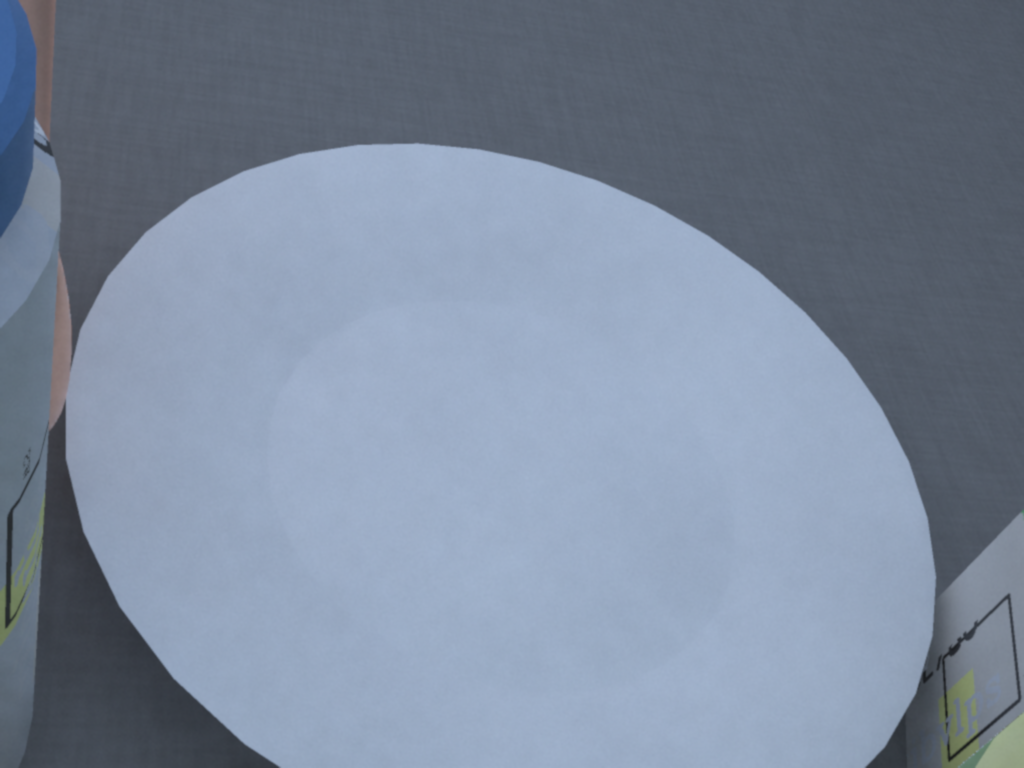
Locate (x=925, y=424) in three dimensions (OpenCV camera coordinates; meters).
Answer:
(0.117, 0.011, 0.364)

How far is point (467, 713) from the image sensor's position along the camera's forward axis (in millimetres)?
252

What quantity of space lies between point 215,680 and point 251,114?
19.2cm

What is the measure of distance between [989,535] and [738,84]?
0.194 metres

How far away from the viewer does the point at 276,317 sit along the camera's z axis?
0.307 meters

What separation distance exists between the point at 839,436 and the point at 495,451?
8.9 centimetres

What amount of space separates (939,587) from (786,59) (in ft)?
0.769

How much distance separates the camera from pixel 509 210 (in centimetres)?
34.9

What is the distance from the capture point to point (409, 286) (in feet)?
1.087

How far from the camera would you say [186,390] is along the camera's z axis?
0.918ft

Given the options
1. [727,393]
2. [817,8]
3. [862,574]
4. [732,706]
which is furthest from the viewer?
[817,8]

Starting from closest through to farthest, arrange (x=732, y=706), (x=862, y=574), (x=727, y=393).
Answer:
(x=732, y=706) < (x=862, y=574) < (x=727, y=393)

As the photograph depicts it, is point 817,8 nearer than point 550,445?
No

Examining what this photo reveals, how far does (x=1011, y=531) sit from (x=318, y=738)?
15.1 cm

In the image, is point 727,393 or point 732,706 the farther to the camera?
point 727,393

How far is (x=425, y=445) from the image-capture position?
300mm

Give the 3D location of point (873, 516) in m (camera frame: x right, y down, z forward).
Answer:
(0.087, 0.032, 0.309)

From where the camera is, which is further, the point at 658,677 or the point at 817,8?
the point at 817,8

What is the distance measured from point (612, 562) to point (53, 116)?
19.0 centimetres

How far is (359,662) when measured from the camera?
0.253m

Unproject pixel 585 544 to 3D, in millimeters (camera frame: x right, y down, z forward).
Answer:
(17, 37, 294)

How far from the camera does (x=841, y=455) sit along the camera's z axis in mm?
322

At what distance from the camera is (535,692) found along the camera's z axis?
264mm
